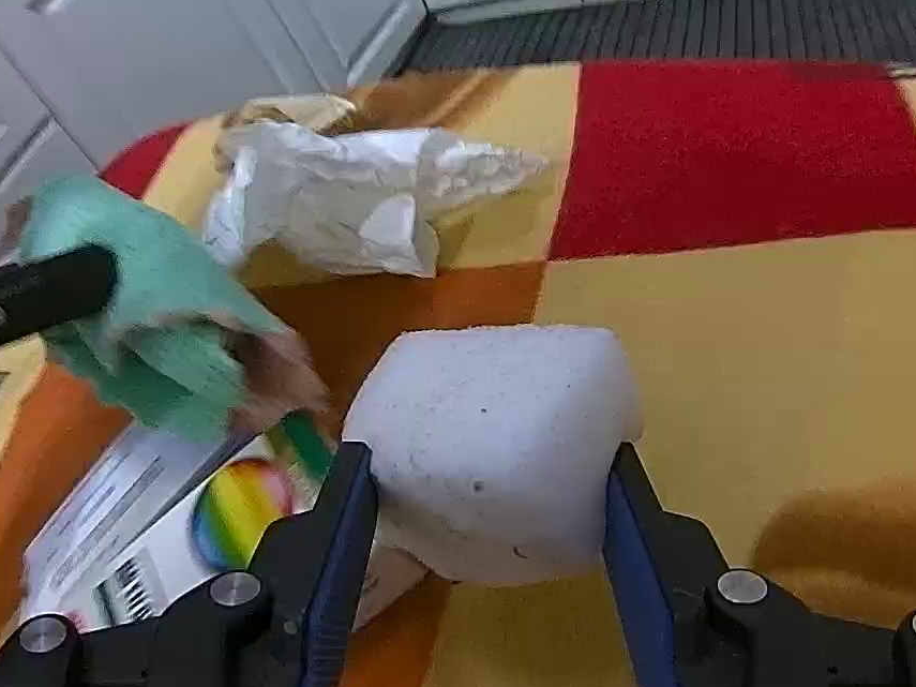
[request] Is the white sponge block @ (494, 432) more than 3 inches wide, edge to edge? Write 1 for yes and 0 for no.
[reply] 0
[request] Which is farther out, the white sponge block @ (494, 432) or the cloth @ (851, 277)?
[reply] The cloth is deeper.
